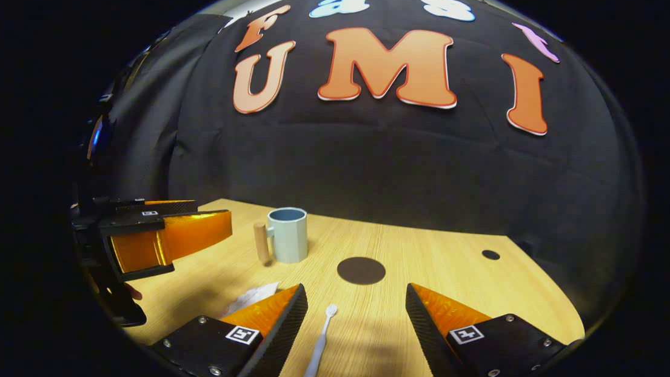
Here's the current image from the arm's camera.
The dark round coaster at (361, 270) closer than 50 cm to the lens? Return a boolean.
true

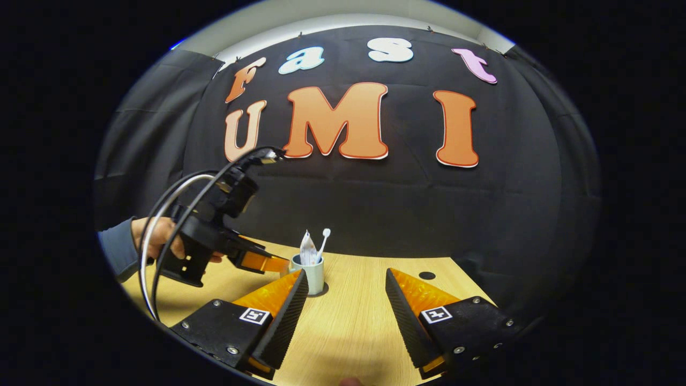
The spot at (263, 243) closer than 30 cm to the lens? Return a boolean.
false

